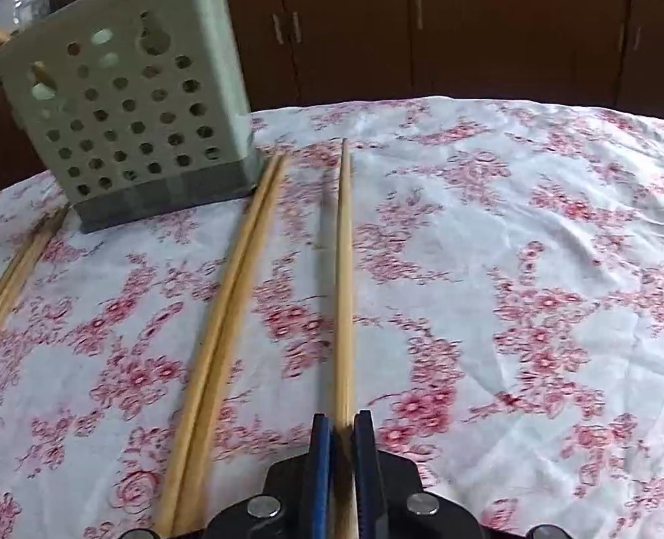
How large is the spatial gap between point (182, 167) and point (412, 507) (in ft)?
0.71

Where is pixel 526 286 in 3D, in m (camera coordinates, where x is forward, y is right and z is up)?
(0.164, 0.084, -0.006)

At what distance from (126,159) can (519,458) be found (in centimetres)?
24.6

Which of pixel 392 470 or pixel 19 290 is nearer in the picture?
pixel 392 470

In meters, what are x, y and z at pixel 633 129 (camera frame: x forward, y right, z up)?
(0.282, 0.267, 0.138)

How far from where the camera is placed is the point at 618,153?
24.8 cm

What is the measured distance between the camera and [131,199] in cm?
23.6

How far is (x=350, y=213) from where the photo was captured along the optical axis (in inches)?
8.33

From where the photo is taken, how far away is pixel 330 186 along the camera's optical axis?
0.24 metres

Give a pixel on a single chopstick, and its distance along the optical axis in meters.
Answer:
[344, 290], 0.170 meters

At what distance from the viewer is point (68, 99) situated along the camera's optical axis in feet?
0.59

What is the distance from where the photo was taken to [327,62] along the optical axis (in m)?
1.24

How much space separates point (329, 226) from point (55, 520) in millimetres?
186

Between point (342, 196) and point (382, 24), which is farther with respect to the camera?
point (382, 24)

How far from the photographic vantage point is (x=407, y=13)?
1114mm

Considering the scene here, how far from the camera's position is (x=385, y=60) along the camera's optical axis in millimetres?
1234

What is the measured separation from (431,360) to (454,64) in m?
1.36

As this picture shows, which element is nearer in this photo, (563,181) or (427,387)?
(427,387)
